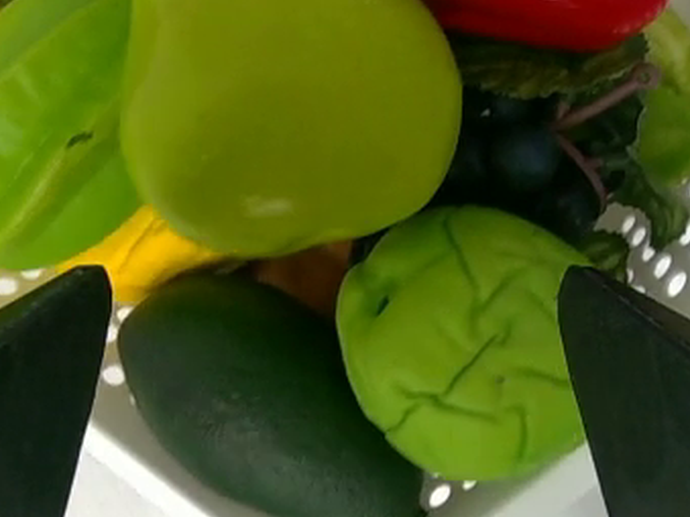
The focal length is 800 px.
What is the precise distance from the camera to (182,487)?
244 mm

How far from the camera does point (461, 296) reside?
184mm

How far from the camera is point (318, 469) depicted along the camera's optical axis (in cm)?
21.8

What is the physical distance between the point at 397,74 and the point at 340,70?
0.040ft

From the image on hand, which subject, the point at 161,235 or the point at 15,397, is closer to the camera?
the point at 15,397

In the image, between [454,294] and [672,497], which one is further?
[454,294]

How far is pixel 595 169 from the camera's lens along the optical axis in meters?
0.21

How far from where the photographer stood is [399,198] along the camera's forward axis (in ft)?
0.57

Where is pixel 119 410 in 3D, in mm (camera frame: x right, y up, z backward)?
(-70, -47, -252)

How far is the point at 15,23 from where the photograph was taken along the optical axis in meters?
0.20

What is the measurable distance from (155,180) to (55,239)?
0.229 ft

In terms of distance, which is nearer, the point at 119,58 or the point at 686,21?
the point at 119,58

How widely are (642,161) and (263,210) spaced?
0.12 meters

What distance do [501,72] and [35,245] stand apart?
13.1 cm

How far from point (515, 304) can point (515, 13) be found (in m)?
0.07

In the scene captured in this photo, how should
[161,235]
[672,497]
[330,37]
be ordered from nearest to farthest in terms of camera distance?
[672,497] → [330,37] → [161,235]

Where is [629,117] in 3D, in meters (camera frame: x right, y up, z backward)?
(0.074, 0.037, -0.205)

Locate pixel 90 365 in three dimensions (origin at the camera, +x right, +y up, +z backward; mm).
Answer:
(-45, -19, -142)

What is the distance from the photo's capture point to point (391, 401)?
0.19m

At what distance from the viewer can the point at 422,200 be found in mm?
178

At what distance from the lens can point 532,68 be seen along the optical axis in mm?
198

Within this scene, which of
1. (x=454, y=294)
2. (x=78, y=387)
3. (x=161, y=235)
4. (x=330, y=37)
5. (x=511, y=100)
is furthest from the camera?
(x=161, y=235)

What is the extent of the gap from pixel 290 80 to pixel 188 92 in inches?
0.80
